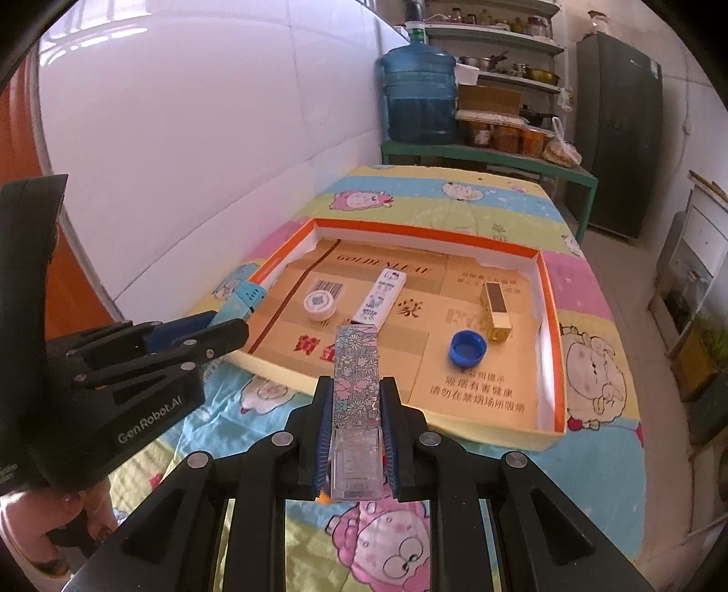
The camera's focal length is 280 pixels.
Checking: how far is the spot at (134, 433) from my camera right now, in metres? 0.066 metres
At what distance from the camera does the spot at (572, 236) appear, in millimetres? 369 millimetres
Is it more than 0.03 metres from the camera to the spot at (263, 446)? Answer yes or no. Yes
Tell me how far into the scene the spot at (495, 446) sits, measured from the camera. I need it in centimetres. 16.4 centimetres
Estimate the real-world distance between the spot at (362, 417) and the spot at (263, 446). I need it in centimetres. 4.5 centimetres
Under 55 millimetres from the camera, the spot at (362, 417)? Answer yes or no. No
